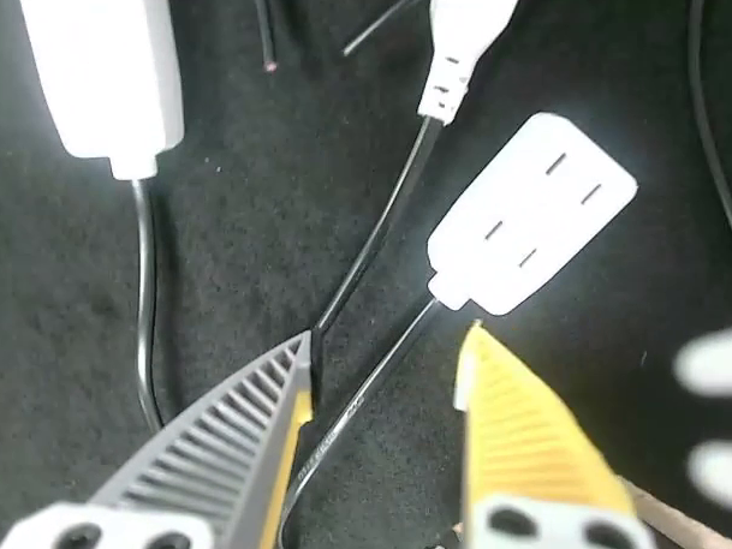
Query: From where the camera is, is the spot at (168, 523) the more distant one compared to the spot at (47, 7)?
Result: no
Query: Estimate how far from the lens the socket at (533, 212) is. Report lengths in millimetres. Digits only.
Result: 141
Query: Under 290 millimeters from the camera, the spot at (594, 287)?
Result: yes
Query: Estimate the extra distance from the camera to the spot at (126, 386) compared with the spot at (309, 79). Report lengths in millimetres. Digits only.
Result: 37
